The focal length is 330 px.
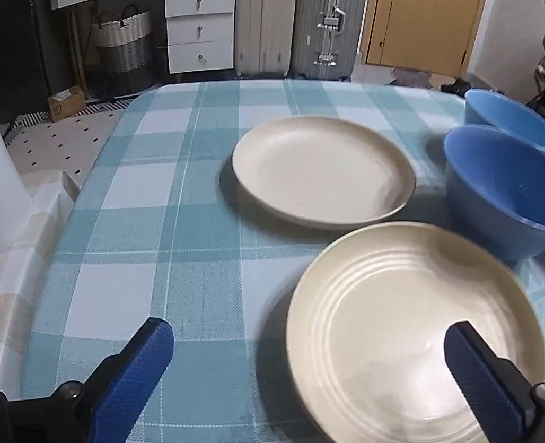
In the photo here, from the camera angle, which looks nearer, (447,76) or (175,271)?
(175,271)

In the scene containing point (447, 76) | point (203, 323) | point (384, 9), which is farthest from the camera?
point (447, 76)

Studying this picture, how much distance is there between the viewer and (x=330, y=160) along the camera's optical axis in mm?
365

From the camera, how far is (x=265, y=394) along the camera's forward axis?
0.613 feet

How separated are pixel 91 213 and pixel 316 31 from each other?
149.4 cm

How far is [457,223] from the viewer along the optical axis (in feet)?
0.93

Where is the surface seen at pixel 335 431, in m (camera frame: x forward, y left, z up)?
(0.151, -0.032, -0.117)

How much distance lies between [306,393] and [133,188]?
0.27m

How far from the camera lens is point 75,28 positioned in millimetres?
1267

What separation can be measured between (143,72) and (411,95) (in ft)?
4.77

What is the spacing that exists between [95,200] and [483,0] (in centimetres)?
265.6

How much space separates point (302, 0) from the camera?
51.15 inches

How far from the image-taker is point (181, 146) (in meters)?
0.39

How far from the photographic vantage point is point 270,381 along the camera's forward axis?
193 millimetres

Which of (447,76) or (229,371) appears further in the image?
(447,76)

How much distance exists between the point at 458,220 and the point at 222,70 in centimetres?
155.9

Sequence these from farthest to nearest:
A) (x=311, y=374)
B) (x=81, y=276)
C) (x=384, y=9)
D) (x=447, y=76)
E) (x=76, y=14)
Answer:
(x=447, y=76) > (x=384, y=9) > (x=76, y=14) > (x=81, y=276) > (x=311, y=374)

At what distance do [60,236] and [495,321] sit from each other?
402 mm

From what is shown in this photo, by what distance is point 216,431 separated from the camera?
0.551 feet

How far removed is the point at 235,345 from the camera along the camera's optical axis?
0.21 m

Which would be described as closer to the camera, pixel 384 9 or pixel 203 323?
pixel 203 323

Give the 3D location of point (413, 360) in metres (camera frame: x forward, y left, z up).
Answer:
(0.197, -0.096, -0.097)

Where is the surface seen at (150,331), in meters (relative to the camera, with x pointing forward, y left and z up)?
(0.097, 0.040, -0.035)
